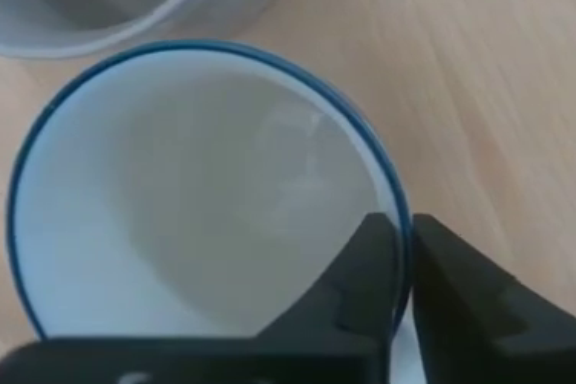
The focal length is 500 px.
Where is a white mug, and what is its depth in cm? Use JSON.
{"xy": [204, 175], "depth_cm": 13.4}
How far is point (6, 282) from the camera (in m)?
0.383
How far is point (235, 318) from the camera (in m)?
0.131
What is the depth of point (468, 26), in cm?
18.9
